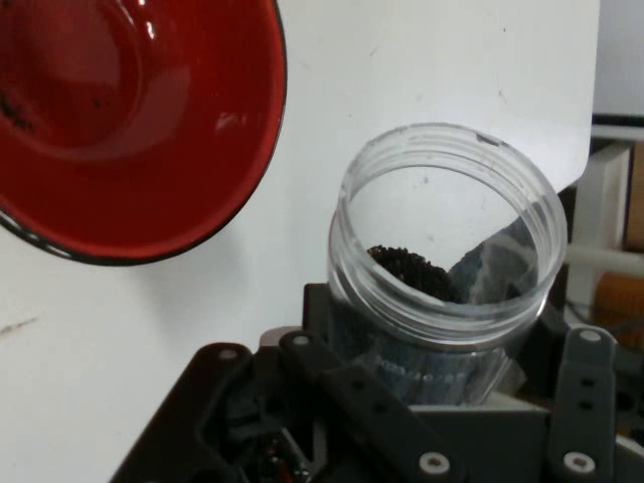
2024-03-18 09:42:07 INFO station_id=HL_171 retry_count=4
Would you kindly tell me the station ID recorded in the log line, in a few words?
HL_171

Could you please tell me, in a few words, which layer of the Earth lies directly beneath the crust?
The mantle

Let me know the depth of the red bowl near x=122, y=121.
291 mm

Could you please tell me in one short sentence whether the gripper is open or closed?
The gripper is closed around the jar.

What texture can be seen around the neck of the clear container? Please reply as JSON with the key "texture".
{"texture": "screw-thread ridges"}

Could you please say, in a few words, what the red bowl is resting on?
On a white surface

